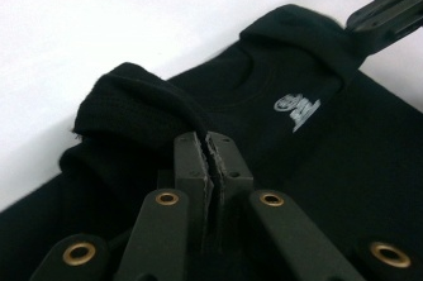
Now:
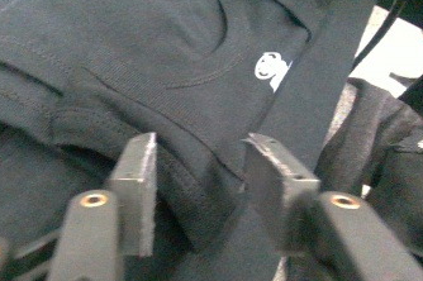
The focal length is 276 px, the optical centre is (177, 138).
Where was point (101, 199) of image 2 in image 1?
on the gripper
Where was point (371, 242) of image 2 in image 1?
on the gripper
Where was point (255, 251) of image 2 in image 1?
out of view
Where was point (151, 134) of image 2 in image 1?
on the gripper
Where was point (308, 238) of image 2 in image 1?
on the gripper
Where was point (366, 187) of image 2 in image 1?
out of view
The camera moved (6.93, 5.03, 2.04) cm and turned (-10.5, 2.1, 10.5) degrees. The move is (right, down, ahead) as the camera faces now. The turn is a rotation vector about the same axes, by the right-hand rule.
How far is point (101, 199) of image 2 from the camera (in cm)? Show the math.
Match in image 1: it moves with the camera, so can't triangulate
Depth by eye ~ 6.7 cm
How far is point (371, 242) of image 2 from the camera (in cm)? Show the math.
Match in image 1: it moves with the camera, so can't triangulate
Depth by eye ~ 5.3 cm
